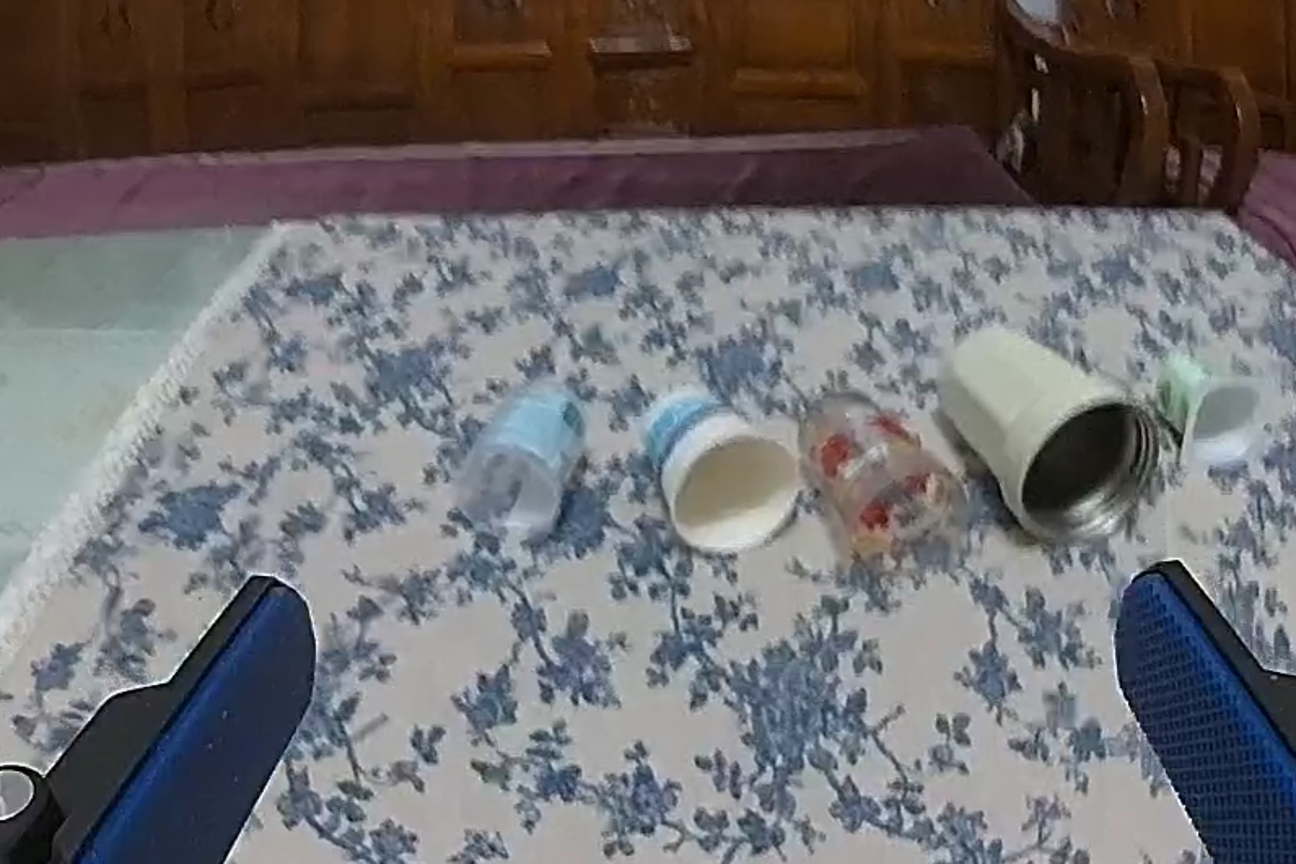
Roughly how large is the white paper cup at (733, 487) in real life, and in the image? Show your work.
Physical size ≈ 9.5 cm
Edges: (695, 387), (755, 545)
Size in pixels = √((755 − 695)² + (545 − 387)²) = 169 px
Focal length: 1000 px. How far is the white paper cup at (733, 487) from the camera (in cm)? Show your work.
Depth = focal length × physical size / size in pixels = 1000 × 9.5 / 169 = 56.2 cm
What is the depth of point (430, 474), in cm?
58.2
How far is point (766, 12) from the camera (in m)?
1.558
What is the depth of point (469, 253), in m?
0.878
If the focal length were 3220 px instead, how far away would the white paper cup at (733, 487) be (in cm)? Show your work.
Depth = focal length × physical size / size in pixels = 3220 × 9.5 / 169 = 181.0 cm
